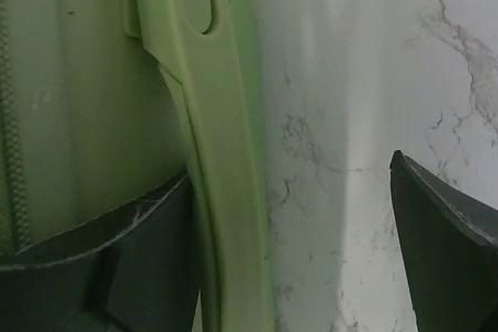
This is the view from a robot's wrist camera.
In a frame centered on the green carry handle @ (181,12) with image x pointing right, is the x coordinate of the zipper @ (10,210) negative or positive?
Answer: negative
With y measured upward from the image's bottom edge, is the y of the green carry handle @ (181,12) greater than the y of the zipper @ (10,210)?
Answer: yes
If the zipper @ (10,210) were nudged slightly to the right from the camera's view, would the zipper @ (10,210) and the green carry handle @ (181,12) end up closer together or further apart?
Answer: closer together
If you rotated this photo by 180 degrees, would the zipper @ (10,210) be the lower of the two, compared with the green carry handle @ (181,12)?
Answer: no
